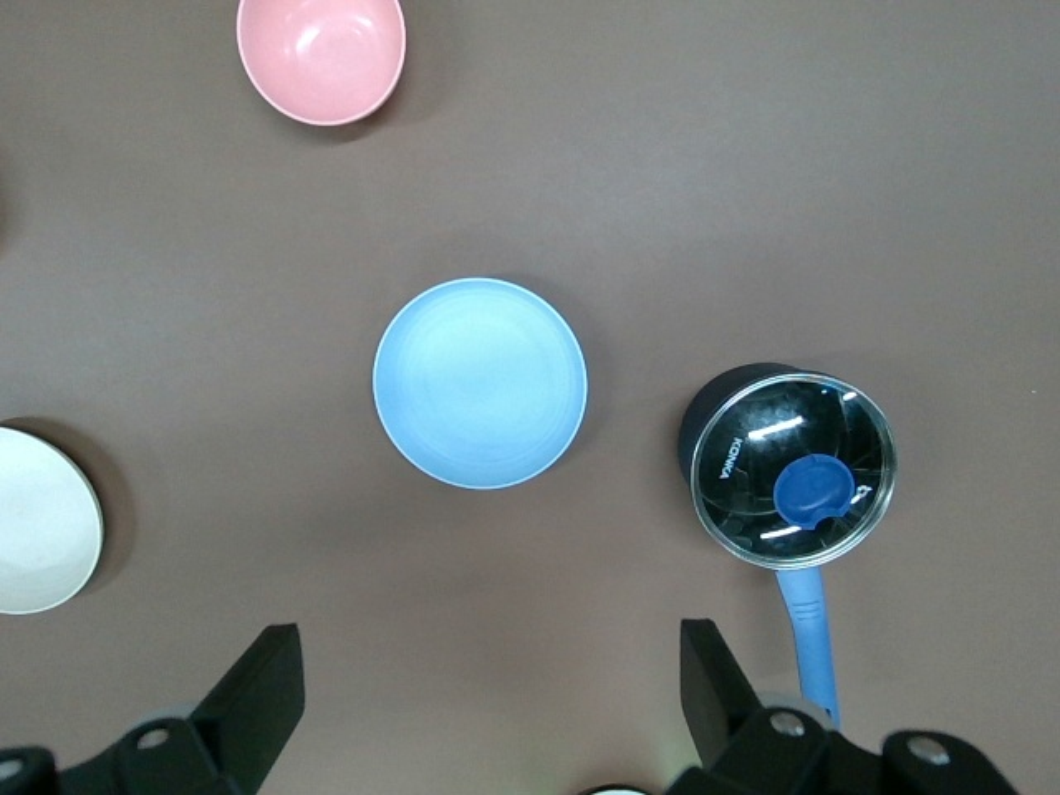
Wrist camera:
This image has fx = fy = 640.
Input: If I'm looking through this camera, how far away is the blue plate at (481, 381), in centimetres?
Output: 61
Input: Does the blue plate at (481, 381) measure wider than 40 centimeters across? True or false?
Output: false
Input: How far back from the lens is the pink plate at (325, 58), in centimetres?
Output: 54
